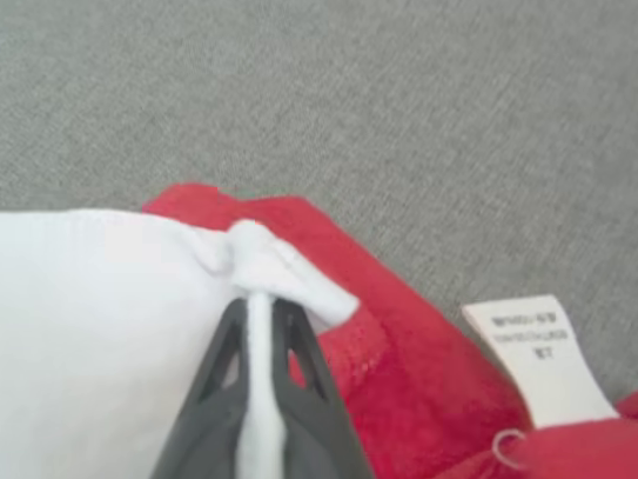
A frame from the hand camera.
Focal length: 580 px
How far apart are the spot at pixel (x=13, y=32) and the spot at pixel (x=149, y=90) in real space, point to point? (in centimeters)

7.7

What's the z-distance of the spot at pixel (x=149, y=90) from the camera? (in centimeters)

19.9

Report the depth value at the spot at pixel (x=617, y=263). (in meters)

0.169

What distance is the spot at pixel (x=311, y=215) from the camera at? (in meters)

0.169

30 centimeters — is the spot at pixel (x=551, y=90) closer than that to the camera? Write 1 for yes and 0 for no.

1

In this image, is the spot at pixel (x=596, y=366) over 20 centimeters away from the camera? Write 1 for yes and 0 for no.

0

